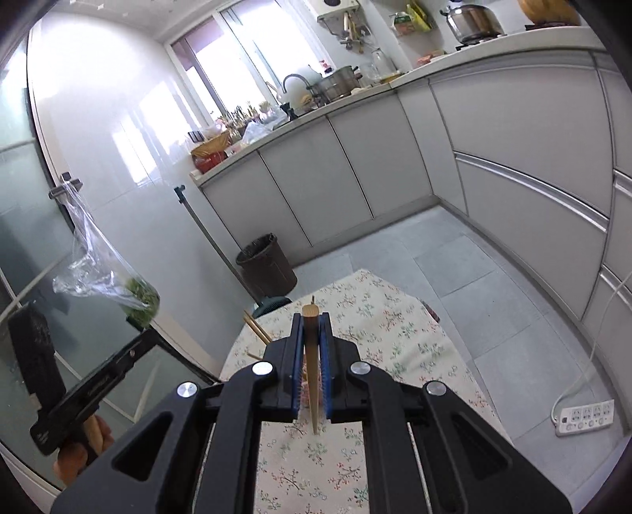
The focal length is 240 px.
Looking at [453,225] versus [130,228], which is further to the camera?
[453,225]

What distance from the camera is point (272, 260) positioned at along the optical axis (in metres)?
1.248

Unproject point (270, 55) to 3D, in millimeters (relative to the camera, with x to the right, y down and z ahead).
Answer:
(-333, -1645, 1406)

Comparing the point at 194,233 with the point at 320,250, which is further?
the point at 320,250

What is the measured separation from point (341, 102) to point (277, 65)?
3.122 feet

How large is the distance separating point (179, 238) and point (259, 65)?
1.561 metres

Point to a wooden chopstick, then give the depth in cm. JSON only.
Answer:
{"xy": [311, 356], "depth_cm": 12.1}

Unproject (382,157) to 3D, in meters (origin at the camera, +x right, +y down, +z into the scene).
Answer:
(0.381, -0.562, 1.199)

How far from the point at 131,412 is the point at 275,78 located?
212.9 centimetres

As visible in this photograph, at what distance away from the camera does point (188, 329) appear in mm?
807

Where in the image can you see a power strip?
[585, 415]

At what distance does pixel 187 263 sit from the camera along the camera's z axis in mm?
957

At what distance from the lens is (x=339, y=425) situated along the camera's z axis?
384 millimetres

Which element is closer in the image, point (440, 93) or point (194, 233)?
point (440, 93)

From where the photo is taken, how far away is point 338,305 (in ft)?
2.166

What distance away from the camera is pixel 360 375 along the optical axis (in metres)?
0.073

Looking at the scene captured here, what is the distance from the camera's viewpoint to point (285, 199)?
132.3 cm

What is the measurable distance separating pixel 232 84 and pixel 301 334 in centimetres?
216.0

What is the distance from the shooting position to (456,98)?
1.905 ft
